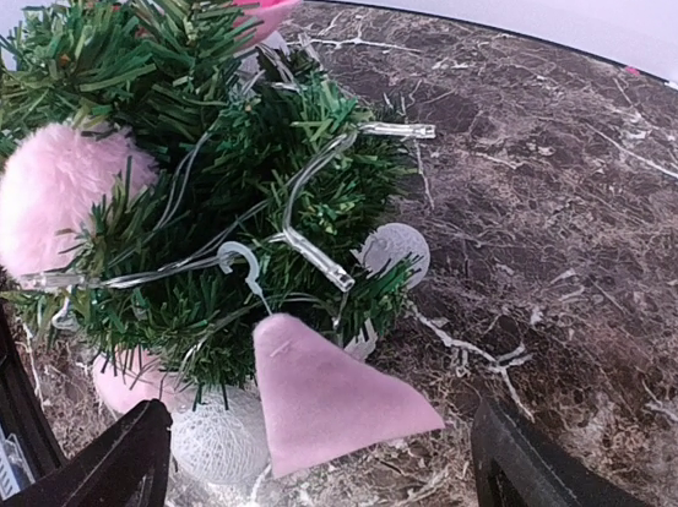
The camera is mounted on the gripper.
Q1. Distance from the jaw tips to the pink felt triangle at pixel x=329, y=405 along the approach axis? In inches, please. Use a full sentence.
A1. The remaining forward travel before the fingers are even with the pink felt triangle at pixel x=329, y=405 is 1.6 inches.

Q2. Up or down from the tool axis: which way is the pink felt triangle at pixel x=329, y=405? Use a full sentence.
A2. To aim directly at the pink felt triangle at pixel x=329, y=405, the end effector must shift, in its own frame, down.

